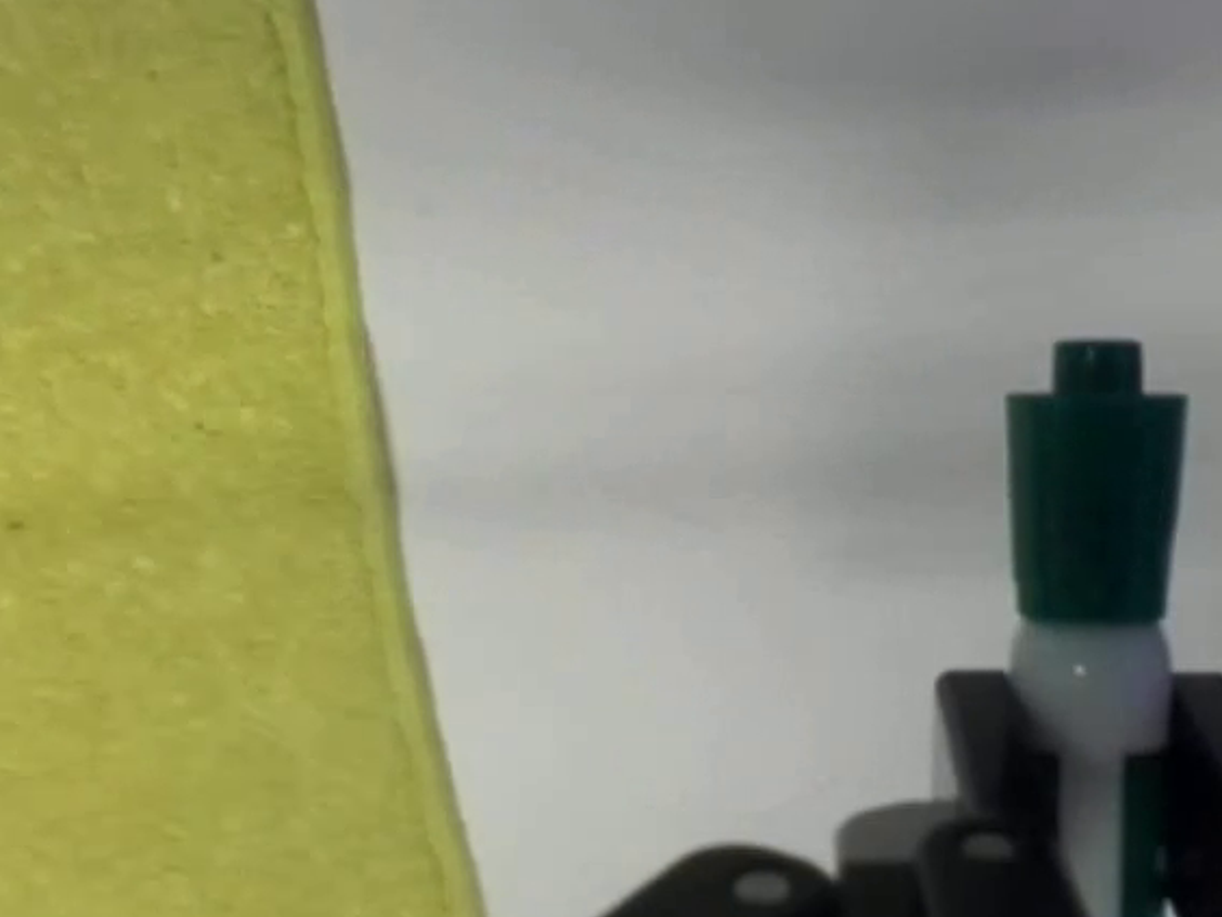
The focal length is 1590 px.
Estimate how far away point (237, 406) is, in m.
0.263
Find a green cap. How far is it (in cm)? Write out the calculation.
Pixel: (1099, 428)
Opposite edges: (1097, 341), (1097, 623)
Span in the image = 623 - 341 = 282 px
True span ≈ 2.9 cm
Depth = focal length * true span / span in the image = 1590 * 2.9 / 282 = 16.4 cm
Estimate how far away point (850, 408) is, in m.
0.275
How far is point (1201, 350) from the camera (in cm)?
27.7
